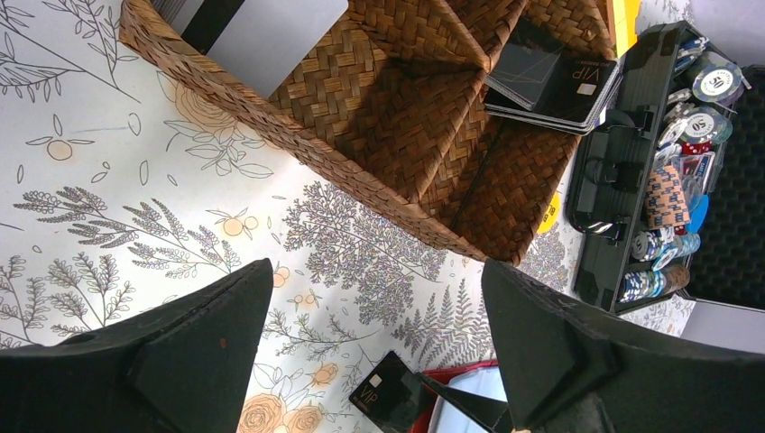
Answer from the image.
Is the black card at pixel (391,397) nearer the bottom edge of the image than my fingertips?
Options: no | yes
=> yes
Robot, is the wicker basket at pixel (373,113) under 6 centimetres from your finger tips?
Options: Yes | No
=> No
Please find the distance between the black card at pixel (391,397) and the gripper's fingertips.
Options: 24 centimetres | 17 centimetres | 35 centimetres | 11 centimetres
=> 24 centimetres
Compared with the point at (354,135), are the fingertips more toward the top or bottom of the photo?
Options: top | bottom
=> bottom
